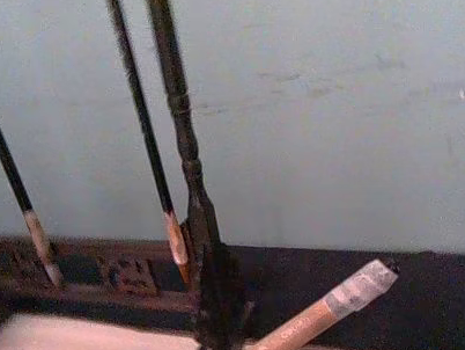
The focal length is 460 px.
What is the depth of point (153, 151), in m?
0.27
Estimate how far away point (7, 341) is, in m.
0.42
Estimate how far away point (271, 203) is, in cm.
48.7
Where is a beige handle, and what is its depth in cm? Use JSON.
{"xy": [375, 278], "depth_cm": 20.2}
